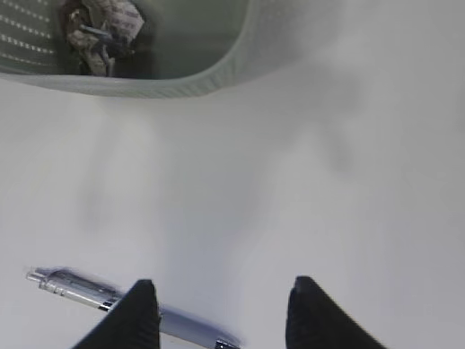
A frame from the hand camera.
- my fingertips and the pen holder at column 196, row 40: how far apart? (in centimeters) Answer in a sentence.
- From the end effector fingertips to the pen holder at column 196, row 40 it is 20.9 centimetres.
- How far ahead along the tool axis is the grey pen at column 62, row 282 from the TCP? (in centimeters) Answer in a sentence.
- Moving straight along its axis, the tool tip reaches the level of the grey pen at column 62, row 282 after 14.8 centimetres.
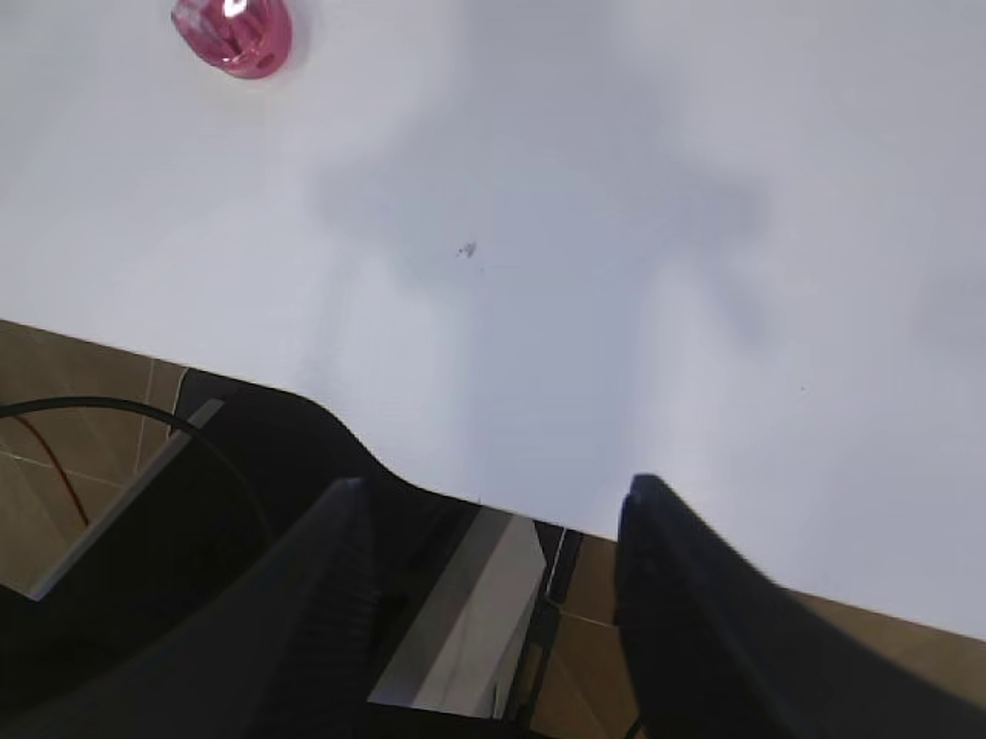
- my fingertips and the pink pencil sharpener: how far apart? (in centimeters) Answer in a sentence.
- From the end effector fingertips to the pink pencil sharpener it is 22.9 centimetres.
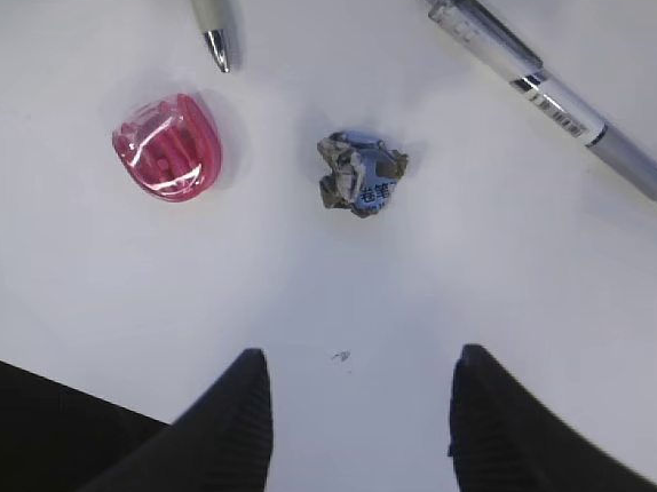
- my fingertips and the translucent pink plastic sharpener: how far apart? (in centimeters) Answer in a sentence.
- From the end effector fingertips to the translucent pink plastic sharpener it is 15.1 centimetres.
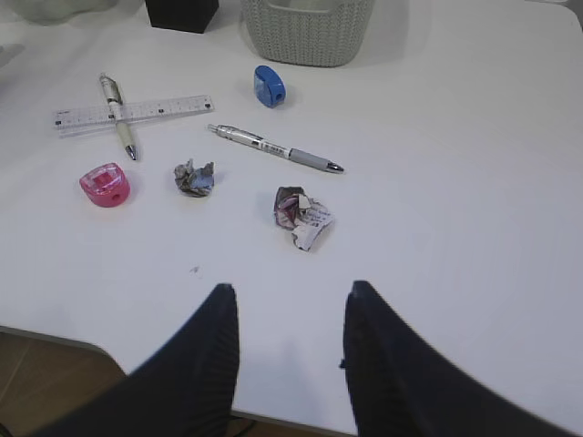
- my fingertips and the pink pencil sharpener: how far apart? (in centimeters) Answer in a sentence.
- From the end effector fingertips to the pink pencil sharpener it is 33.0 centimetres.
